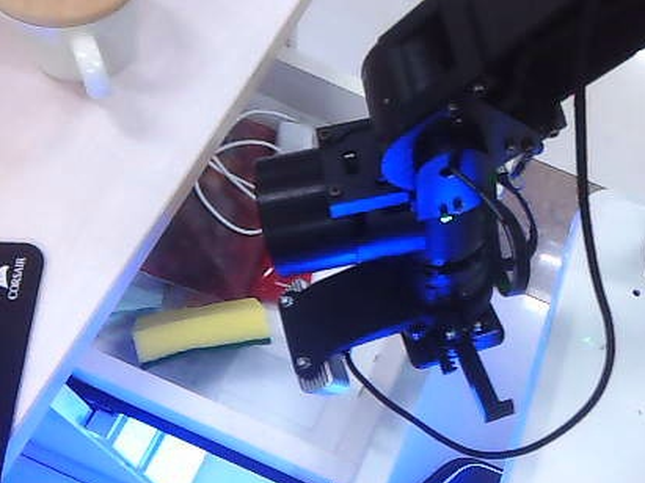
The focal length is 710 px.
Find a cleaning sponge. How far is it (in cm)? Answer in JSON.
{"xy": [203, 330], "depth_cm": 56.3}
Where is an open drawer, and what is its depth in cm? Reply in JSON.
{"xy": [187, 273], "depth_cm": 62.7}
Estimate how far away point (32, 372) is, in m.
0.440
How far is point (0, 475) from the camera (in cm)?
40.9
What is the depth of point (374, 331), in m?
0.413
